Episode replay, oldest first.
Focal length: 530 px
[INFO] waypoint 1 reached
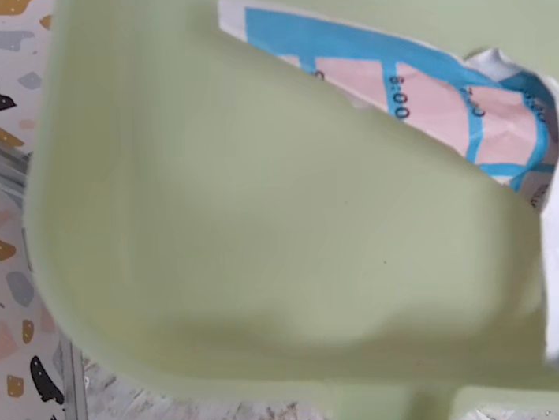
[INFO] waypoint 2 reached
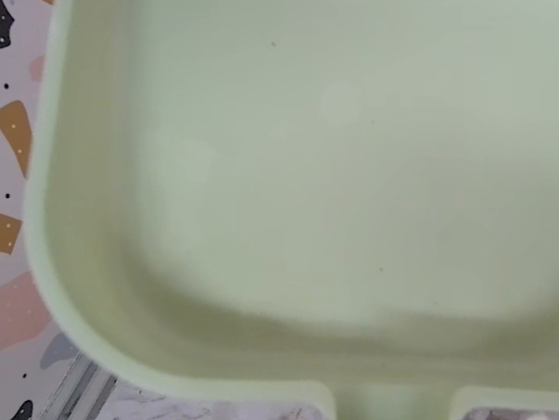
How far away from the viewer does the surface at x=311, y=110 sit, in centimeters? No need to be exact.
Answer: Roughly 13cm from the viewpoint.
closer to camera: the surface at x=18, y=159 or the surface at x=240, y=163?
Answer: The surface at x=240, y=163 sits closer.
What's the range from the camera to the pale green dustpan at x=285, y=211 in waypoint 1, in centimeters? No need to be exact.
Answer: The camera is 12cm from the pale green dustpan at x=285, y=211 in waypoint 1.
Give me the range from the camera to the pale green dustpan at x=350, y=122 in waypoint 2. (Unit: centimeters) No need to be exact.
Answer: Around 13cm.
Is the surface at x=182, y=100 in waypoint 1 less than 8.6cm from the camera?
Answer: no
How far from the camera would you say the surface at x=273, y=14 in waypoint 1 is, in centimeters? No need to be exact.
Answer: 13cm, roughly.
